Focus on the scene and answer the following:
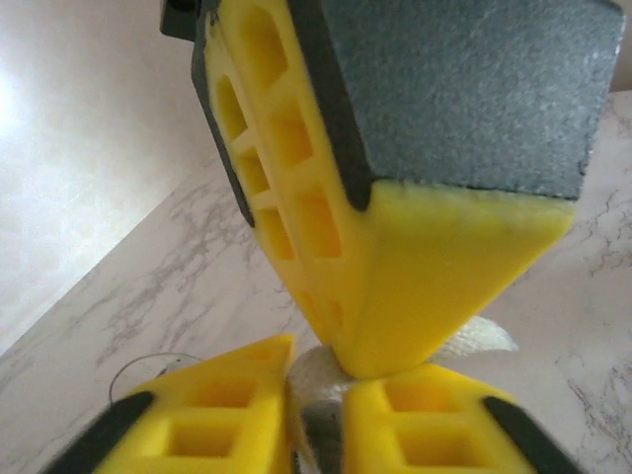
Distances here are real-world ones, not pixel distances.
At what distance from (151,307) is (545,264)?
0.430 m

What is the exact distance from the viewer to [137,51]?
2.000 ft

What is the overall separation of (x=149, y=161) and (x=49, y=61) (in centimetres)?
19.2

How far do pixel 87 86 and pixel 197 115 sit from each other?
0.677 ft

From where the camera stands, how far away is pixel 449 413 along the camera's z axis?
0.201 feet

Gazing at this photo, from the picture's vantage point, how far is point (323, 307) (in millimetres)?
64

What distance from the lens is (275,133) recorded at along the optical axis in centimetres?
5.7

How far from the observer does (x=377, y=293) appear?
50 millimetres

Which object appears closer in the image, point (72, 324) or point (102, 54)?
point (72, 324)

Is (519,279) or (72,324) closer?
(519,279)

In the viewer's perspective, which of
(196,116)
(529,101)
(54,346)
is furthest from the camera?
(196,116)

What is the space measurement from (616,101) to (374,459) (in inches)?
24.52

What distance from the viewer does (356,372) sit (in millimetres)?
67

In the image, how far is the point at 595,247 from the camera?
34.4cm

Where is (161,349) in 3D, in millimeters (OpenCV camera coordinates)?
(-165, 122, 414)

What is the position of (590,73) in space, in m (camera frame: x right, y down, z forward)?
(0.037, -0.022, 0.052)

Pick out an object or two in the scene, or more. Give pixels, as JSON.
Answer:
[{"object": "white lace", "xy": [316, 369]}]

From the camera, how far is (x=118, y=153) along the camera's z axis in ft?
1.967
